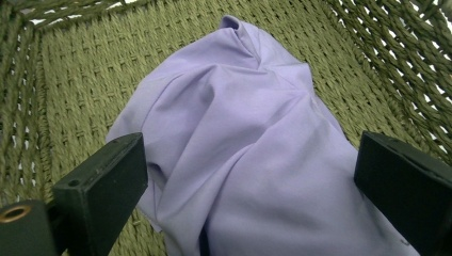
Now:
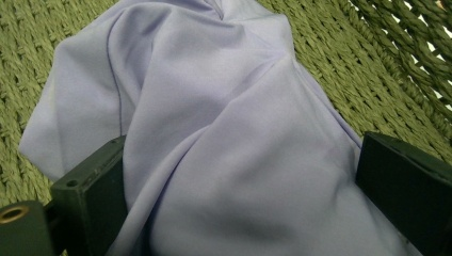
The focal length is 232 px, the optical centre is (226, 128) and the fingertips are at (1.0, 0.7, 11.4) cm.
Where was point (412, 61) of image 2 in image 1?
[412, 107]
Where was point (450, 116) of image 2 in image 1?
[442, 155]
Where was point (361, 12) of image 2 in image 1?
[373, 63]
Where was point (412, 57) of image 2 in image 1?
[412, 104]
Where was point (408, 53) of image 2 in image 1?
[409, 101]
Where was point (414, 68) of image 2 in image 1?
[413, 113]
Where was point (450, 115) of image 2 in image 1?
[442, 154]
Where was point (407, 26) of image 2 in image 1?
[409, 80]
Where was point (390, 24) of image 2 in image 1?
[395, 76]
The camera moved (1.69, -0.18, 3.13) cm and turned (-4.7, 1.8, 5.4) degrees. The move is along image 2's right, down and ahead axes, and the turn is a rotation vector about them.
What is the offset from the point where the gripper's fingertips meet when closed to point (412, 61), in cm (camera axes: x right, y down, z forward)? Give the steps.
Match in image 1: (412, 107)
Lens distortion: small, but the parallax is too slight for a reliable depth
Estimated depth ≈ 12.5 cm
Right of the camera = (x - centre x) · depth / focal length = (412 - 226) · 12.5 / 232 = 10.0 cm
Down from the camera = (y - centre y) · depth / focal length = (61 - 128) · 12.5 / 232 = -3.6 cm
Offset = (right, down, depth) - fingertips = (10.0, -3.6, 12.5) - (1.0, 0.7, 11.4) = (9.0, -4.3, 1.1) cm
Between the fingers? no
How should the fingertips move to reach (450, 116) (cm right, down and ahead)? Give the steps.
Match in image 1: (442, 155)
Lens distortion: small
With the camera's turn undone = (442, 155) rotated by (4.7, -1.8, -5.4) degrees = (429, 116)
Disparity in x = 429 - 450 = -21 px
Pixels from centre = 429 - 226 = 203 px
Depth = (focal length · move right - pixels from centre · move ahead) / disparity = (232 · 1.69 - 203 · 3.13) / (-21) = (392.08 - 635.39) / (-21) = -243.31 / (-21) = 11.6 cm
Right of the camera = (x - centre x) · depth / focal length = (450 - 226) · 11.6 / 232 = 11.2 cm
Down from the camera = (y - centre y) · depth / focal length = (116 - 128) · 11.6 / 232 = -0.6 cm
Offset = (right, down, depth) - fingertips = (11.2, -0.6, 11.6) - (1.0, 0.7, 11.4) = (10.2, -1.3, 0.2) cm
Between the fingers? no
